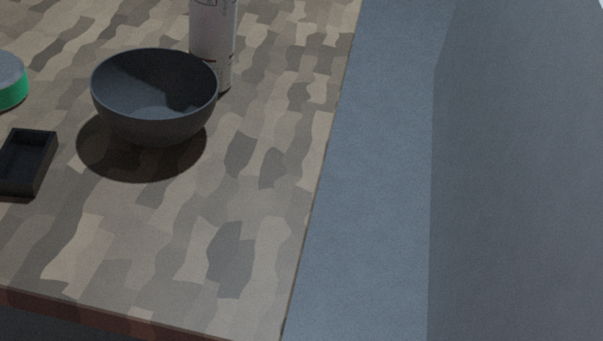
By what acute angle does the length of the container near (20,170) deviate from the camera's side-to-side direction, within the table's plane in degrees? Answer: 89
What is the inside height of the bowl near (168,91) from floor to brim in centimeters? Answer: 5.9
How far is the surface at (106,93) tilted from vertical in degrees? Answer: 25
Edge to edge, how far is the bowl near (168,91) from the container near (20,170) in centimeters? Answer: 4.5
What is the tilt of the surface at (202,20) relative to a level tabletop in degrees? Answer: 90
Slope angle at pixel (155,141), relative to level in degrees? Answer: 61
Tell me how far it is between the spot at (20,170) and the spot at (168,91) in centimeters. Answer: 18.3
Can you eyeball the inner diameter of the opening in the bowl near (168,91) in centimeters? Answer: 12.6
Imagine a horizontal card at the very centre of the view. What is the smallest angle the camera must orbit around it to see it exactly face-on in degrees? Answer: 48
